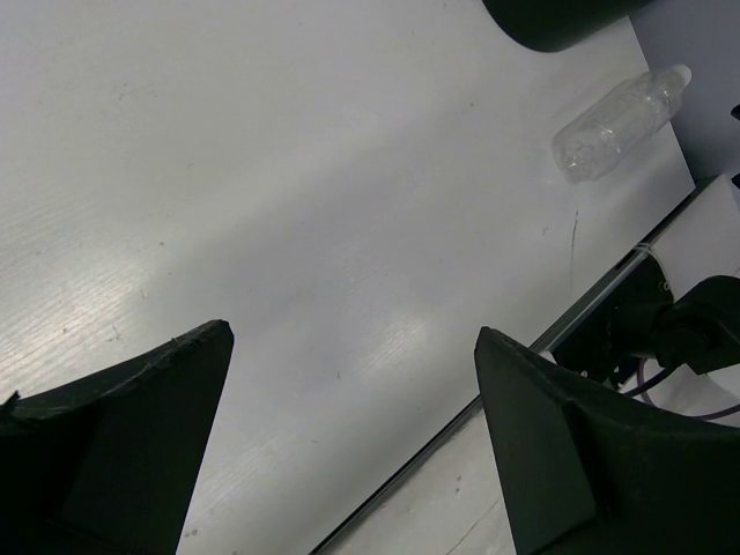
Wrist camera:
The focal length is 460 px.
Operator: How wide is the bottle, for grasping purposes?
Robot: 6.5 cm
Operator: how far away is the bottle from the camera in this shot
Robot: 48.0 cm
